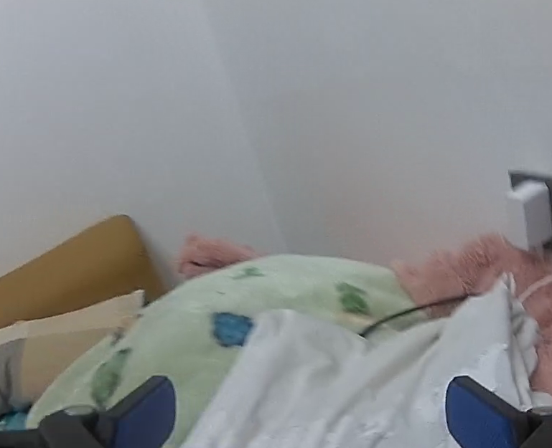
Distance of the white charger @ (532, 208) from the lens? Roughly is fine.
roughly 49 centimetres
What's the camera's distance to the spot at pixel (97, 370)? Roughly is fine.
roughly 59 centimetres
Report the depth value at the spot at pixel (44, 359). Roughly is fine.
roughly 91 centimetres
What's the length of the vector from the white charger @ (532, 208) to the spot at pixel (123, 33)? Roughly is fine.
roughly 110 centimetres
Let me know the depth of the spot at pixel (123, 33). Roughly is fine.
roughly 125 centimetres
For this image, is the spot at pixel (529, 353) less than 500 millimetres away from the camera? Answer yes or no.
yes
